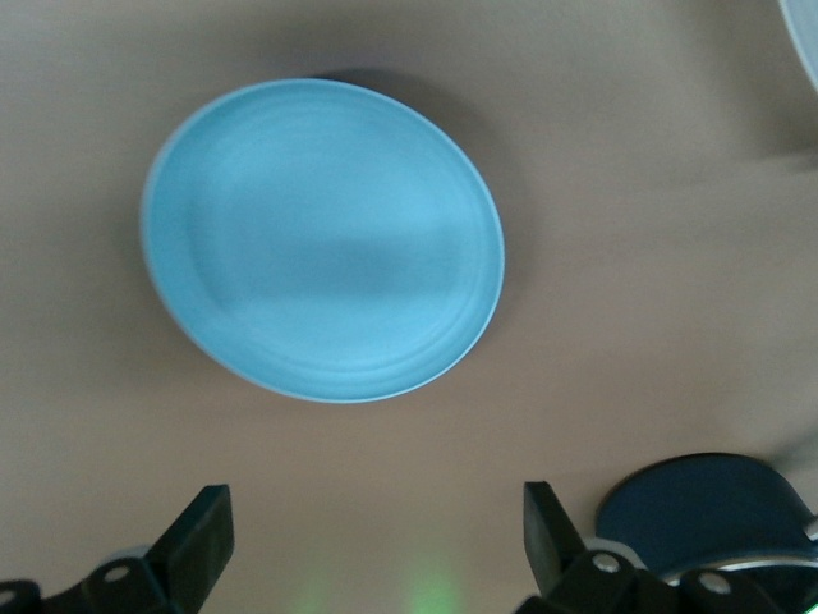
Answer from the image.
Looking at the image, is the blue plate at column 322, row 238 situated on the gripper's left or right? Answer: I'd say left.
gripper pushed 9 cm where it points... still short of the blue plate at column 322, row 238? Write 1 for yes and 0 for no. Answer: 1
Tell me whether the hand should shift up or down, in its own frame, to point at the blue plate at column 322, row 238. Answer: Shift up.
